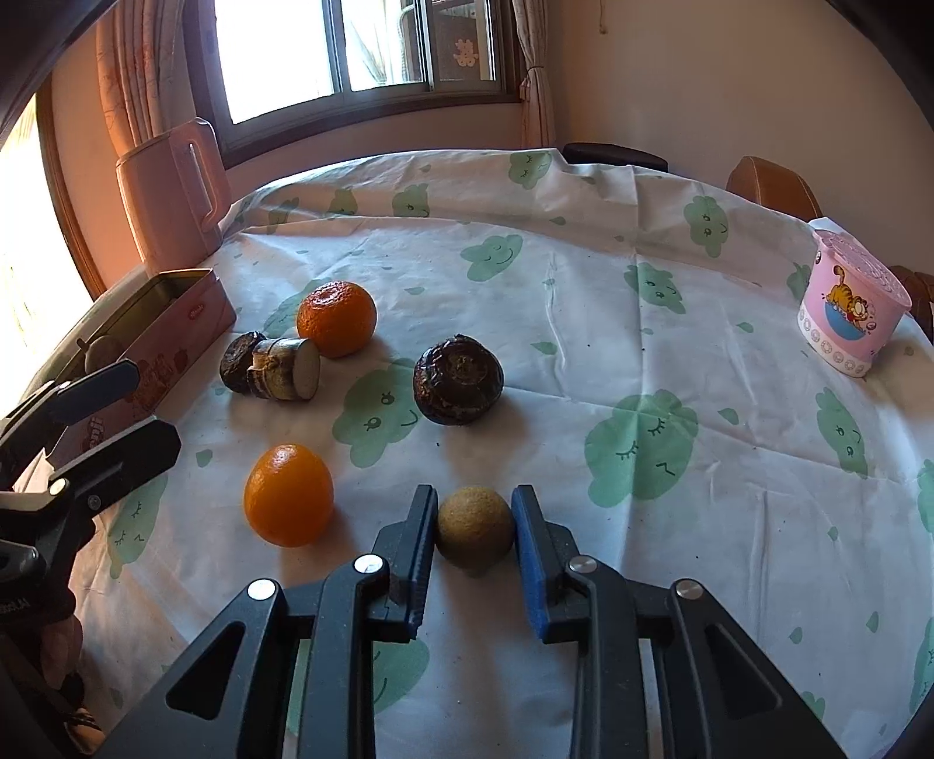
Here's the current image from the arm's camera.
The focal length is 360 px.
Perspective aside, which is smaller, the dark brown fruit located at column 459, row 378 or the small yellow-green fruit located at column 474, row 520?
small yellow-green fruit
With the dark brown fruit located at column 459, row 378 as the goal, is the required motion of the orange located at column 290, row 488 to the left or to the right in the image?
right
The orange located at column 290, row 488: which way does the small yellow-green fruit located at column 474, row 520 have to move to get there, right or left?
left
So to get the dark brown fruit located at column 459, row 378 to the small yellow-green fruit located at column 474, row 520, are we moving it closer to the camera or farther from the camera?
closer
